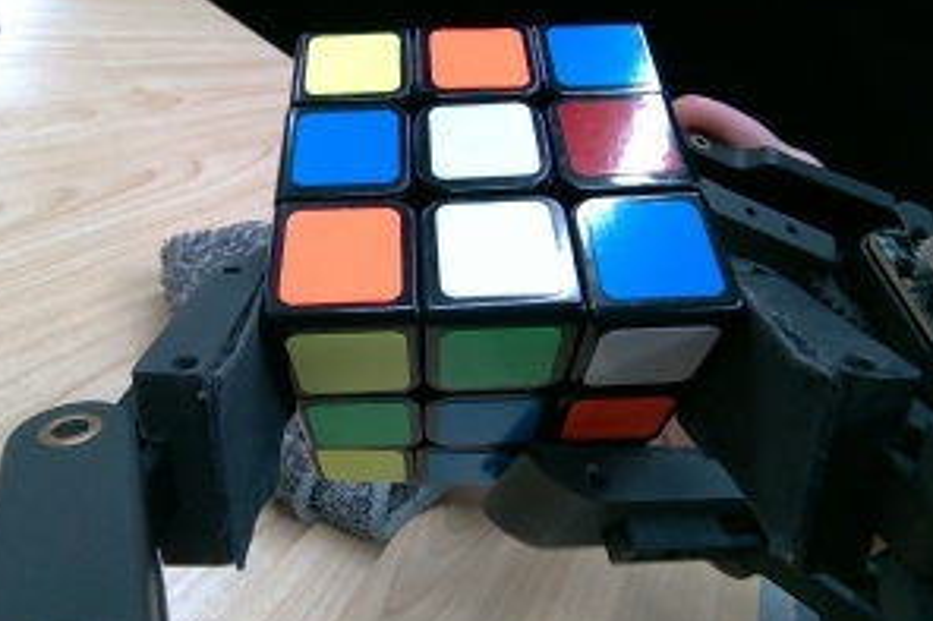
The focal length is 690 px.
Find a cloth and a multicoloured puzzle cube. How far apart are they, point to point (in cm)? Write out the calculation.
Cloth: at (367, 509), depth: about 23.1 cm
Multicoloured puzzle cube: at (502, 301), depth: about 8.1 cm
Difference across the image: about 7.8 cm
Depth difference = 23.1 - 8.1 = 15.0 cm
Straight-line distance = sqrt(difference across the image^2 + depth difference^2) = sqrt(7.8^2 + 15.0^2) = 16.9 cm
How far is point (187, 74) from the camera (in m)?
0.466
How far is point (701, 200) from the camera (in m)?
0.089
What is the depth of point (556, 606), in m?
0.248
